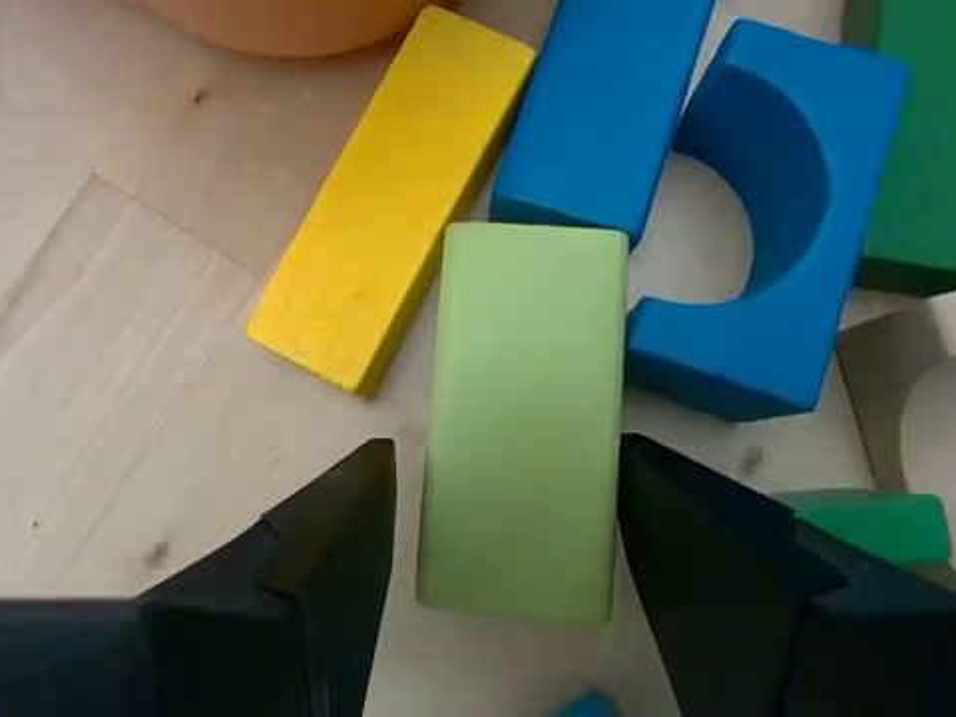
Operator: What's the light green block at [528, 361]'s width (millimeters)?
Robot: 28 mm
